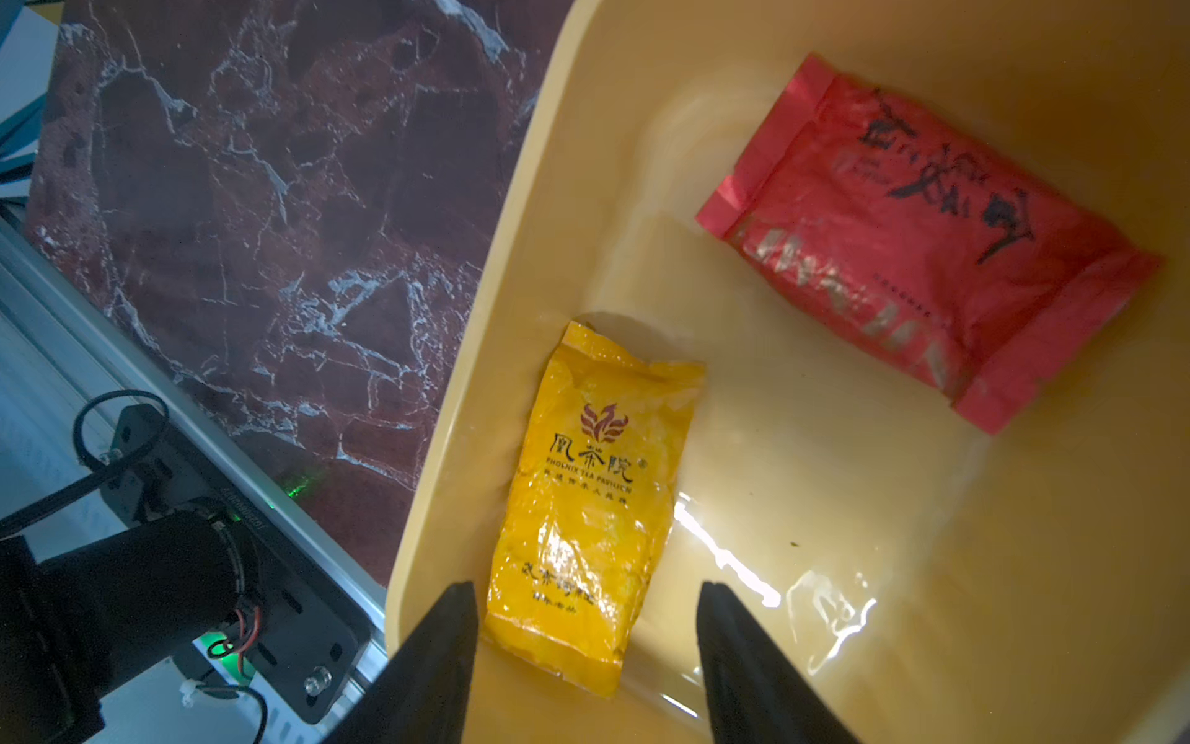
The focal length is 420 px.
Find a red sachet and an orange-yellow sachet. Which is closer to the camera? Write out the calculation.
Red sachet: pixel (927, 238), depth ≈ 10.7 cm
Orange-yellow sachet: pixel (593, 508), depth ≈ 13.9 cm
Compare the depths: 10.7 < 13.9
Answer: red sachet
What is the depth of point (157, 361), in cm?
25.4
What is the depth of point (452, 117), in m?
0.180
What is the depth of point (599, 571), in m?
0.139
